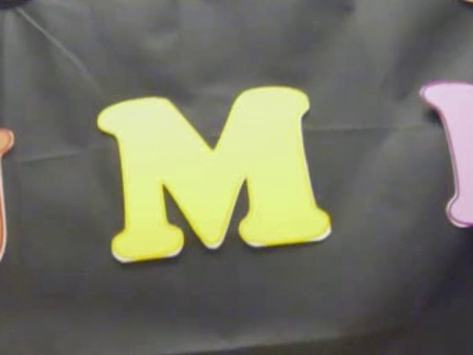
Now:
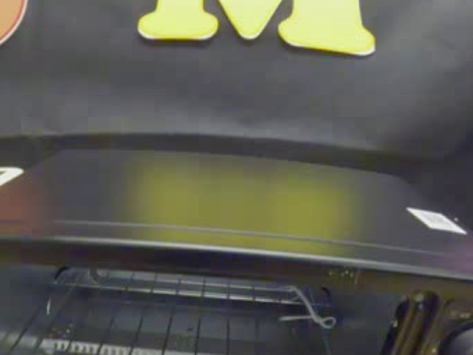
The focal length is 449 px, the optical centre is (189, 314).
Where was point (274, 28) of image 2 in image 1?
[235, 230]
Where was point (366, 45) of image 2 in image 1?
[323, 227]
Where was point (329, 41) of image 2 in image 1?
[287, 232]
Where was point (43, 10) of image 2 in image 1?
[22, 232]
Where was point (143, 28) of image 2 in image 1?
[117, 251]
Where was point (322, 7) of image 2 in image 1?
[276, 195]
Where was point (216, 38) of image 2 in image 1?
[184, 252]
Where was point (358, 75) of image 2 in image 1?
[320, 262]
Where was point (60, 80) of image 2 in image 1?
[53, 310]
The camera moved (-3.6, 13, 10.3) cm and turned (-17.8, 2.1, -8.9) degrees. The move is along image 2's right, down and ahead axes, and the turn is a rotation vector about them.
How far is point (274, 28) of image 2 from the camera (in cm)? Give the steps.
Match in image 1: (235, 230)
Lens distortion: too large to triangulate
Depth: about 49.3 cm
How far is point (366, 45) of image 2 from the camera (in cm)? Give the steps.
Match in image 1: (323, 227)
Lens distortion: too large to triangulate
Depth: about 49.3 cm
